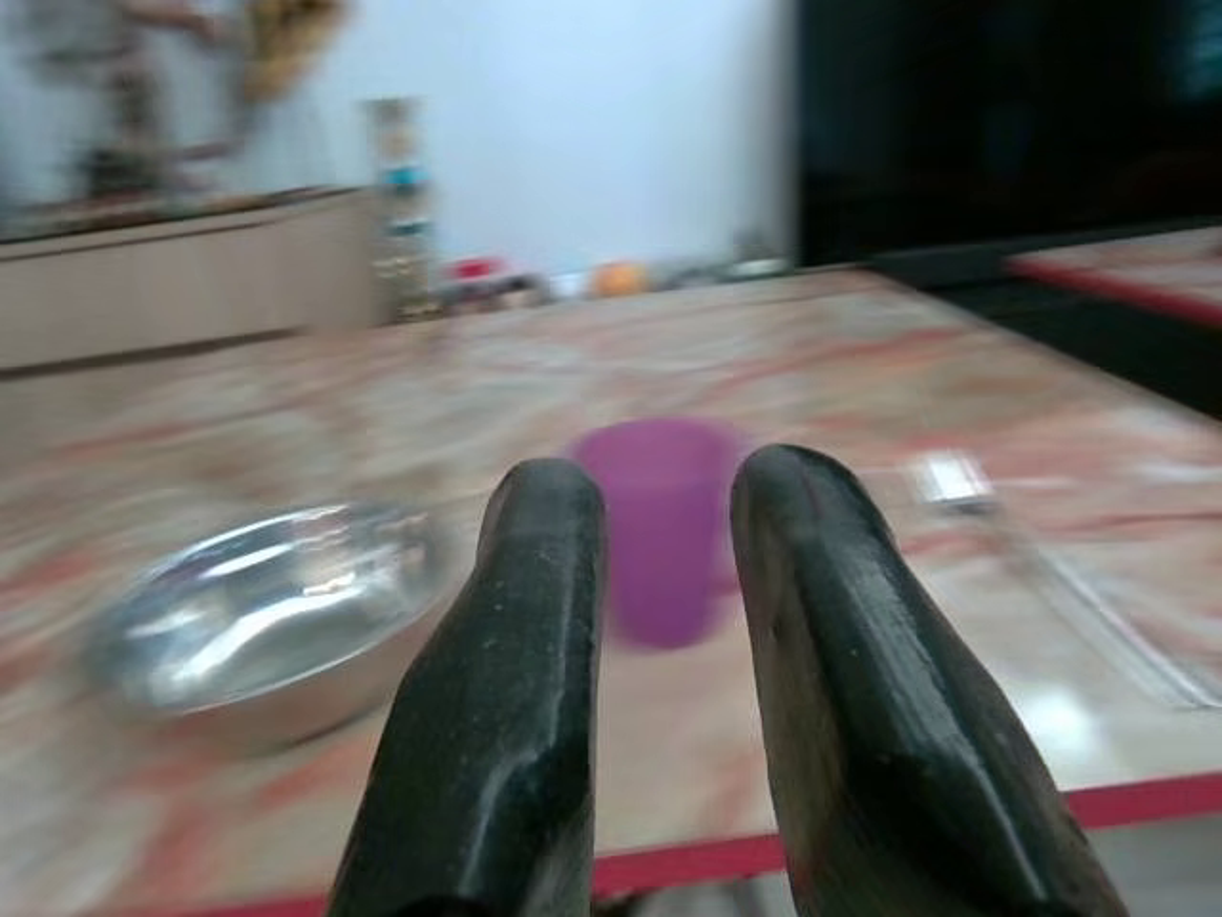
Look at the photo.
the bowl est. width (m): 0.125
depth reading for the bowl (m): 0.333
